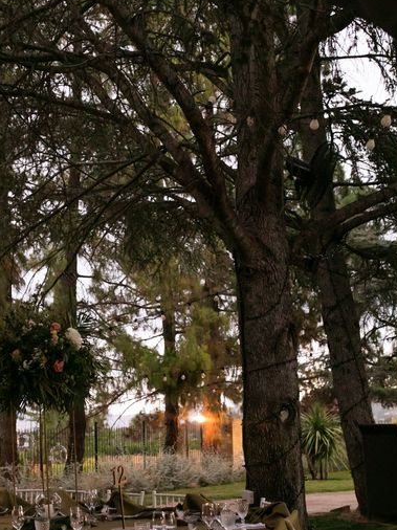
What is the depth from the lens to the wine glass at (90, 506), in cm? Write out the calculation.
Edges: (87, 491), (94, 525)
Actual size parallel to the image plane ≈ 27.4 cm
Size in pixels = √((94 − 87)² + (525 − 491)²) = 35 px
Focal length ≈ 930 px
Distance = focal length × actual size / size in pixels = 930 × 27.4 / 35 = 728.1 cm
